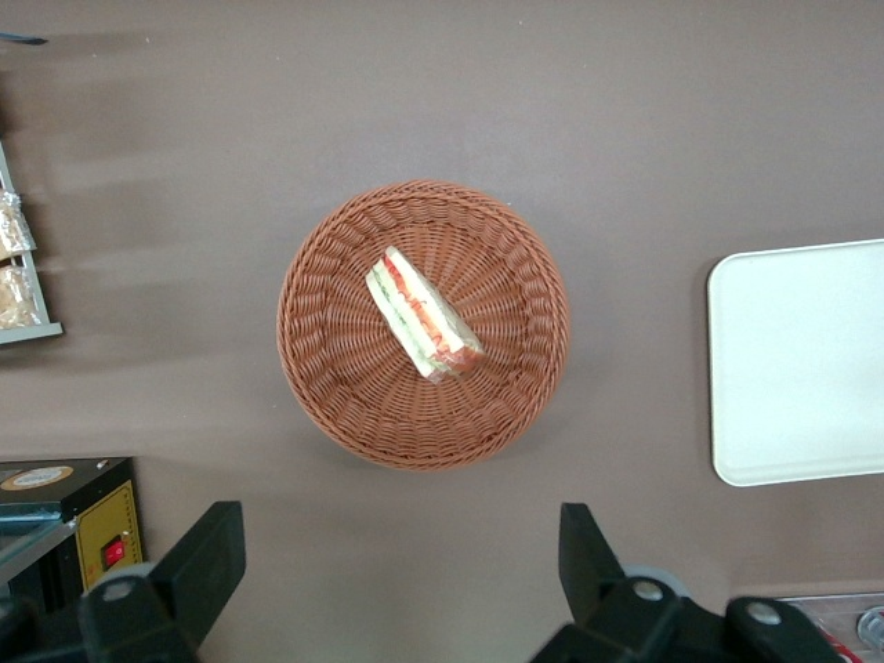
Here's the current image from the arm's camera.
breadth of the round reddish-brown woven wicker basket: 11 inches.
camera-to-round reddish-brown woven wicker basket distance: 23 inches.
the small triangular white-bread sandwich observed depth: 19 inches.
